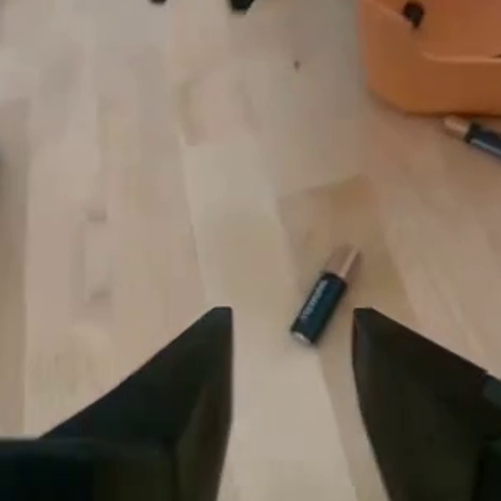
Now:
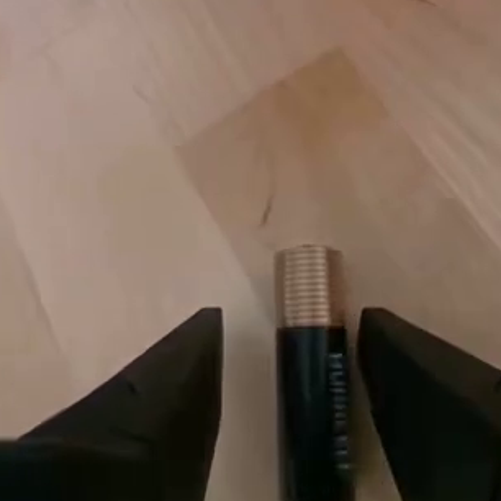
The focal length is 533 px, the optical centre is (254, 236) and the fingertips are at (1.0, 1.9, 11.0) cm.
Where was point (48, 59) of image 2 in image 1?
[226, 142]
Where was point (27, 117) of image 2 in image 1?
[209, 166]
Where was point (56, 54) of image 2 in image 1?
[230, 141]
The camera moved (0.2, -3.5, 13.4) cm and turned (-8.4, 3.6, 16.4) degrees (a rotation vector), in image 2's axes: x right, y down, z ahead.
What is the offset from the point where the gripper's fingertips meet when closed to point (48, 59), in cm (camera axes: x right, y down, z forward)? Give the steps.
Match in image 1: (226, 142)
Lens distortion: small
Corrected for the turn = (226, 142) rotated by (8.4, -3.6, -16.4) degrees = (153, 76)
Shift in x = 153 - 48 = 105 px
Pixels from centre = 153 - 254 = -101 px
Depth = (focal length · move right - pixels from centre · move ahead) / shift = (533 · 0.2 - (-101) · 13.4) / 105 = (106.6 - (-1353.4)) / 105 = 1460 / 105 = 13.9 cm
Right of the camera = (x - centre x) · depth / focal length = (48 - 254) · 13.9 / 533 = -5.4 cm
Down from the camera = (y - centre y) · depth / focal length = (59 - 236) · 13.9 / 533 = -4.6 cm
From the fingertips = (right, down, depth) - fingertips = (-5.4, -4.6, 13.9) - (1.0, 1.9, 11.0) = (-6.4, -6.5, 2.9) cm
Is that point where the fingertips would close? no
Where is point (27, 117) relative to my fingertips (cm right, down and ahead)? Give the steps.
Match in image 1: (209, 166)
Lens distortion: small
Corrected for the turn = (209, 166) rotated by (8.4, -3.6, -16.4) degrees = (144, 106)
Shift in x = 144 - 27 = 117 px
Pixels from centre = 144 - 254 = -110 px
Depth = (focal length · move right - pixels from centre · move ahead) / shift = (533 · 0.2 - (-110) · 13.4) / 117 = (106.6 - (-1474)) / 117 = 1580.6 / 117 = 13.5 cm
Right of the camera = (x - centre x) · depth / focal length = (27 - 254) · 13.5 / 533 = -5.7 cm
Down from the camera = (y - centre y) · depth / focal length = (117 - 236) · 13.5 / 533 = -3.0 cm
From the fingertips = (right, down, depth) - fingertips = (-5.7, -3.0, 13.5) - (1.0, 1.9, 11.0) = (-6.7, -4.9, 2.5) cm
Is that point where the fingertips would close? no
